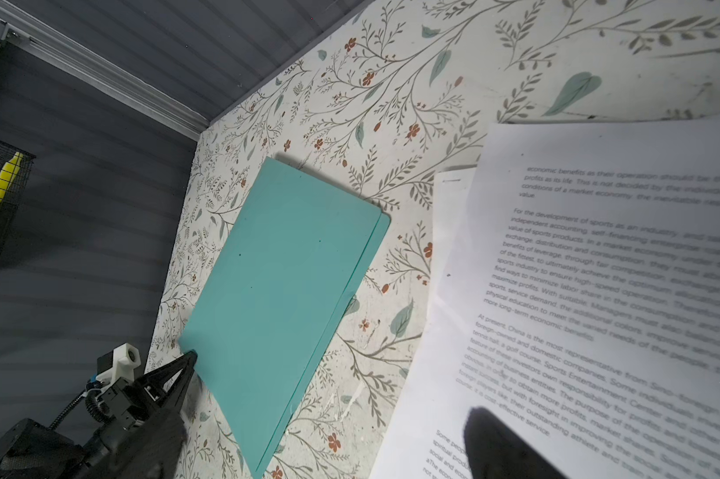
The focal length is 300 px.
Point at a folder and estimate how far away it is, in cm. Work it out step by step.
Location: (305, 237)
Endpoints: (221, 409), (330, 185)
Span in the image = √((330 - 221)² + (409 - 185)²) = 249 px
Real span ≈ 31.0 cm
Depth = focal length · real span / span in the image = 300 · 31.0 / 249 = 37.3 cm
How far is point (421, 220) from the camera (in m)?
0.252
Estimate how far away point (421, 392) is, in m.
0.219
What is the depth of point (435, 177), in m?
0.250
